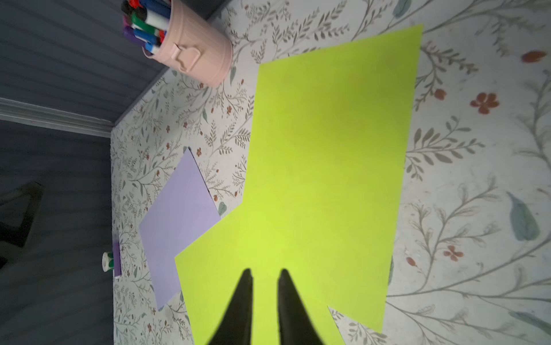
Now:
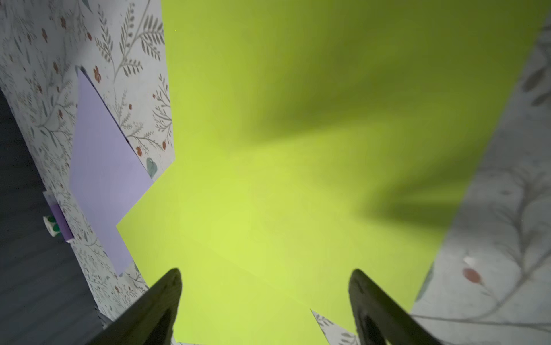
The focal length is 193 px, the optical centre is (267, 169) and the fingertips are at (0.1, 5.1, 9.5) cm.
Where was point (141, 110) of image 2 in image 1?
[224, 173]
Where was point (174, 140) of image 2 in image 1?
[243, 191]
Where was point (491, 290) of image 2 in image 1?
[421, 269]
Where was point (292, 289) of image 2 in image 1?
[314, 292]
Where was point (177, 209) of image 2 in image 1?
[234, 238]
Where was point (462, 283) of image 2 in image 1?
[407, 267]
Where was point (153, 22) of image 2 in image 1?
[245, 131]
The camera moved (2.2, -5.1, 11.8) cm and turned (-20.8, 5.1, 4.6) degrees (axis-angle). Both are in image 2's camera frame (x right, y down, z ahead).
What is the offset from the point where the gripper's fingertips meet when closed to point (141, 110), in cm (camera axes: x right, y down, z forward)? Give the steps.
Match in image 1: (224, 173)
Lens distortion: small
Without the rotation = (224, 173) rotated by (20.8, -5.1, -4.6) degrees = (200, 104)
Disparity in x = 200 - 141 = 59 px
Pixels from centre = 200 - 267 = -67 px
Depth = (focal length × move right - pixels from centre × move ahead) / disparity = (193 × 2.2 - (-67) × 11.8) / 59 = (424.6 - (-790.6)) / 59 = 1215.2 / 59 = 20.6 cm
Right of the camera ≈ -13.4 cm
Down from the camera ≈ -5.9 cm
Offset = (right, down, depth) - fingertips = (-13.4, -5.9, 20.6) - (0.1, 5.1, 9.5) = (-13.5, -11.0, 11.1) cm
Between the fingers? no
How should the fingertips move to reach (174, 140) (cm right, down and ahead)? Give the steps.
Match in image 1: (243, 191)
Lens distortion: small
Without the rotation = (243, 191) rotated by (20.8, -5.1, -4.6) degrees = (223, 122)
Disparity in x = 223 - 174 = 49 px
Pixels from centre = 223 - 267 = -44 px
Depth = (focal length × move right - pixels from centre × move ahead) / disparity = (193 × 2.2 - (-44) × 11.8) / 49 = (424.6 - (-519.2)) / 49 = 943.8 / 49 = 19.3 cm
Right of the camera ≈ -9.2 cm
Down from the camera ≈ -2.6 cm
Offset = (right, down, depth) - fingertips = (-9.2, -2.6, 19.3) - (0.1, 5.1, 9.5) = (-9.3, -7.7, 9.8) cm
Between the fingers? no
